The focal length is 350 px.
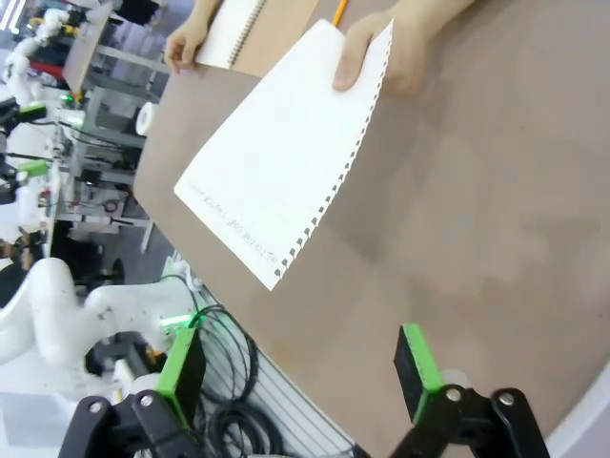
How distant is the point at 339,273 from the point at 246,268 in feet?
0.527

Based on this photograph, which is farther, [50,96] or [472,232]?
[50,96]

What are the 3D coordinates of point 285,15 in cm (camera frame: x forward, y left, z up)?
(47.7, 3.1, 35.6)

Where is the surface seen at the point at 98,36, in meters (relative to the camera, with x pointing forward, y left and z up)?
(1.421, 1.125, 1.094)

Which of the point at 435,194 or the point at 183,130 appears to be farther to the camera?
the point at 183,130

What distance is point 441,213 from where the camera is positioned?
1.058ft

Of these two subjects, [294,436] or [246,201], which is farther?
[294,436]

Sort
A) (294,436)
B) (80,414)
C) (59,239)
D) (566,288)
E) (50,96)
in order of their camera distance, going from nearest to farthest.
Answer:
(80,414), (566,288), (294,436), (50,96), (59,239)

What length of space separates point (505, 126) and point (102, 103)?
221.4cm

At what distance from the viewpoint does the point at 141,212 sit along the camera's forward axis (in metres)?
2.564

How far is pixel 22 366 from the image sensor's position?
1533mm

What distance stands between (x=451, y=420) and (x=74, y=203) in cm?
274.2

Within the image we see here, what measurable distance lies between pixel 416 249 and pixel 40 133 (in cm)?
297.5

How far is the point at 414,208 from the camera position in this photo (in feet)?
1.120

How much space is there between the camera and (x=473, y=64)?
0.983ft

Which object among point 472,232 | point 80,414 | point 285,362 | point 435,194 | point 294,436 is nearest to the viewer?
point 80,414

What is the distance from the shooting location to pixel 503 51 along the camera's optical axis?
0.910 feet

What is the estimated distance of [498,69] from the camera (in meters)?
0.282

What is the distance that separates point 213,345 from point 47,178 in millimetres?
1942

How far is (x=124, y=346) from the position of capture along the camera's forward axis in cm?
100.1

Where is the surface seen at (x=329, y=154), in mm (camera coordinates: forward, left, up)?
(255, -18, 63)

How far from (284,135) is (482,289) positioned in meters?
0.224

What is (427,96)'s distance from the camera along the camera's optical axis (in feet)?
1.093
